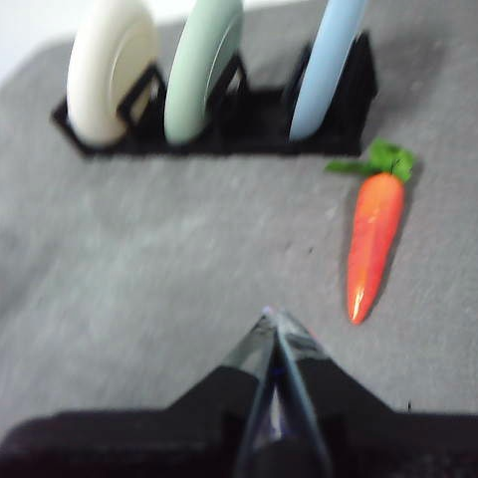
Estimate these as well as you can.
If the hand keeps moving straight where it points, how far until the fingertips are level with the carrot at x=374, y=239? Tell me briefly.
The carrot at x=374, y=239: 0.236 m.

How far back from the lens is the green plate at x=201, y=68? Tell me briefly.
Depth: 0.435 m.

Robot, how far up or down in your own frame do you need to shift to line up with the green plate at x=201, y=68? Tell me briefly.
0.068 m up.

